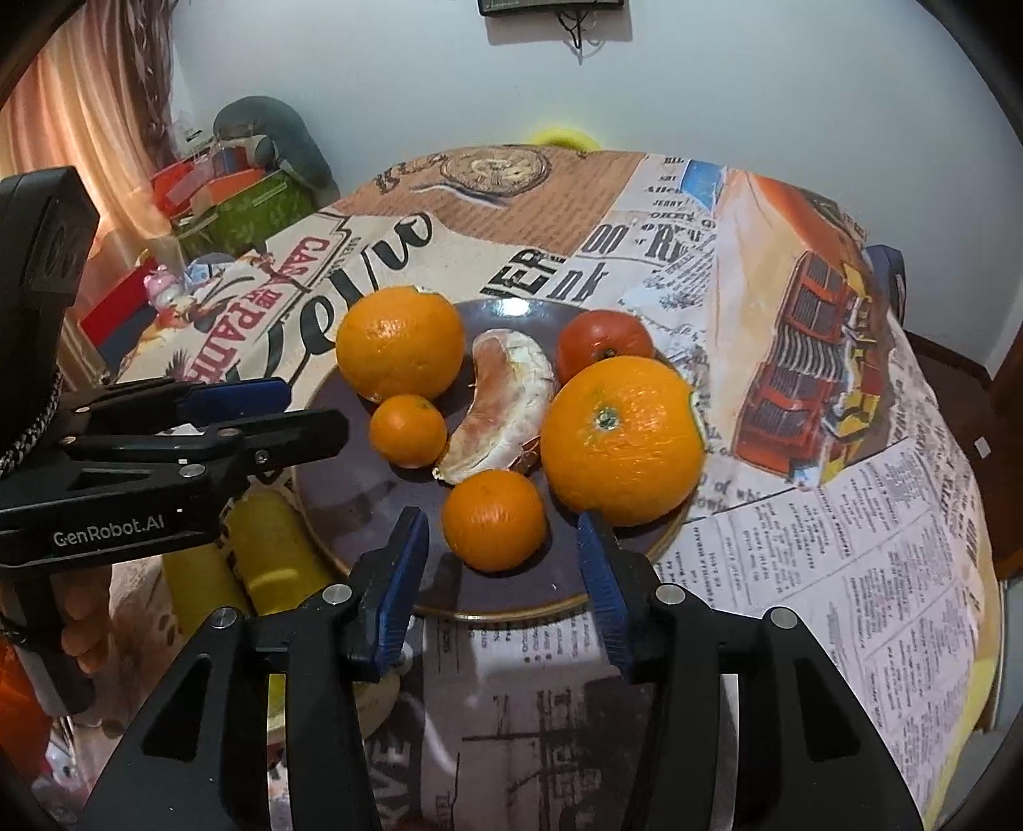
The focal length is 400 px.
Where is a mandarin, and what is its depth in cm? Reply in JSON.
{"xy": [619, 434], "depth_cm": 12.4}
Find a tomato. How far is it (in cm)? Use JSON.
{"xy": [601, 333], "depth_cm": 16.9}
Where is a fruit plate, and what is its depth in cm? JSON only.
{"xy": [353, 497], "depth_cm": 16.6}
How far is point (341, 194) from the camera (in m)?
1.282
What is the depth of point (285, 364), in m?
0.254
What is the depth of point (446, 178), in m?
0.381
